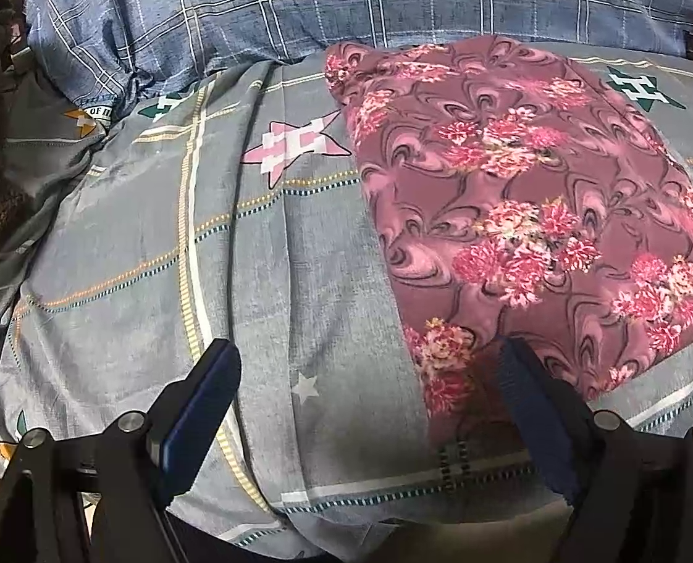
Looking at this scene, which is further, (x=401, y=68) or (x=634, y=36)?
(x=634, y=36)

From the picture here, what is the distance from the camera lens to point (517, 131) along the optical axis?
198mm

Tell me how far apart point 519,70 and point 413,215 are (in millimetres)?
154

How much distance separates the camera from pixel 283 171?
26.8 centimetres

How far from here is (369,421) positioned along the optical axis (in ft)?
0.539

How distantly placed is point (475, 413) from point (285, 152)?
0.749 ft

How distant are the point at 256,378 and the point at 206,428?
10.9 cm

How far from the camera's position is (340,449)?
0.160m

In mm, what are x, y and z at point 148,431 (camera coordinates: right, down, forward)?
(-43, 34, 70)

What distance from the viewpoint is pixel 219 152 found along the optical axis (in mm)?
306

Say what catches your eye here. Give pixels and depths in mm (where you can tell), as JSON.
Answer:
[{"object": "floral garment", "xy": [535, 220]}, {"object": "bed", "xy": [152, 268], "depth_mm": 252}]

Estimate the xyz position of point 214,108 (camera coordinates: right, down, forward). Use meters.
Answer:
(-0.150, -0.187, 0.372)

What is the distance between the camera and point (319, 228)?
232 mm

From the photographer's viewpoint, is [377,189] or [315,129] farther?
[315,129]

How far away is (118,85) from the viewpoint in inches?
16.64

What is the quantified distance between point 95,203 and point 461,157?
0.356 m

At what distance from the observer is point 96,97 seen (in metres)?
0.425

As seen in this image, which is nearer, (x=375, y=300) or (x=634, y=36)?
(x=375, y=300)
